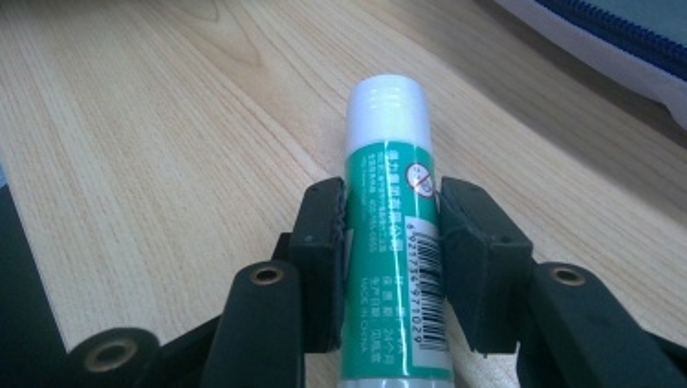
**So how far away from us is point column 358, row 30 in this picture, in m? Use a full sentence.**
Point column 358, row 30 is at a depth of 0.167 m.

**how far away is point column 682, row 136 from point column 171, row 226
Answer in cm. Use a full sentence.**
Taking depth into account, point column 171, row 226 and point column 682, row 136 are 16.8 cm apart.

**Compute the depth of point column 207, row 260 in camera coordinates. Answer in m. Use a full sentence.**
In this image, the depth of point column 207, row 260 is roughly 0.120 m.

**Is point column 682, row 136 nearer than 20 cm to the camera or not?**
Yes

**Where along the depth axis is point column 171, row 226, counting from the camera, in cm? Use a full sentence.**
Measured from the camera, point column 171, row 226 is 12.7 cm away.

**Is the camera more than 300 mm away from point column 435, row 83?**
No

